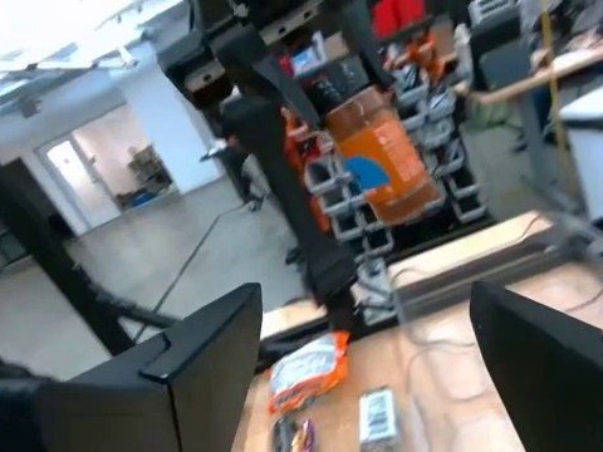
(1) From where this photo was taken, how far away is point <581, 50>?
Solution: Depth: 201.8 cm.
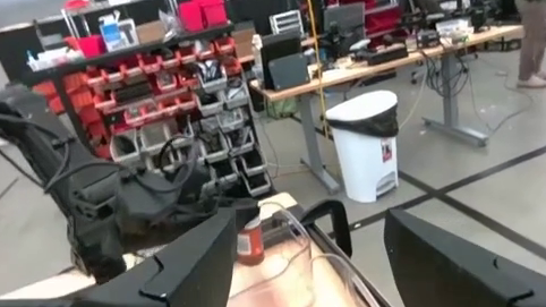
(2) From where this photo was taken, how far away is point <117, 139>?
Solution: Depth: 222.0 cm.
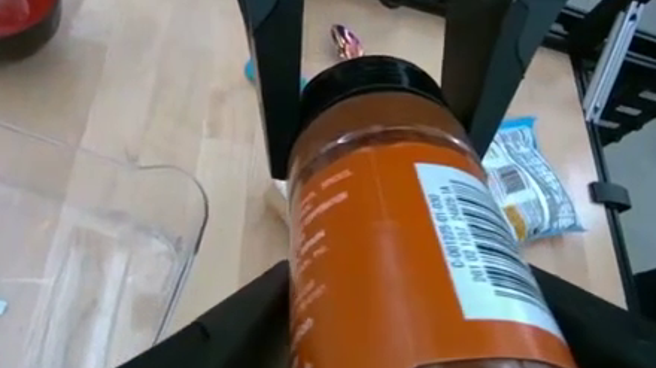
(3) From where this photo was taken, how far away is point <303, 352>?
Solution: Depth: 7.1 cm.
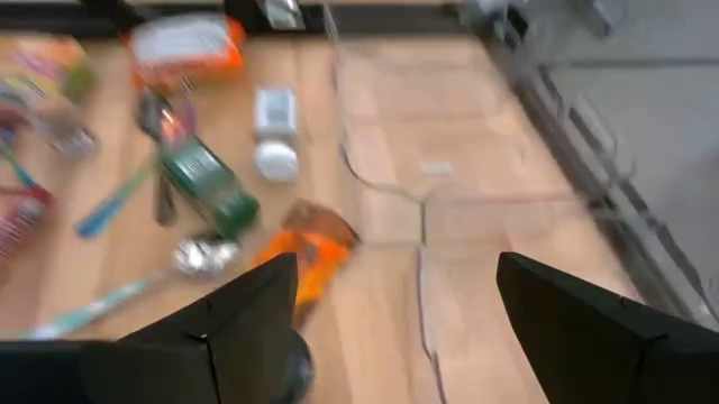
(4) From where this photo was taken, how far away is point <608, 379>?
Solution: Depth: 6.5 cm.
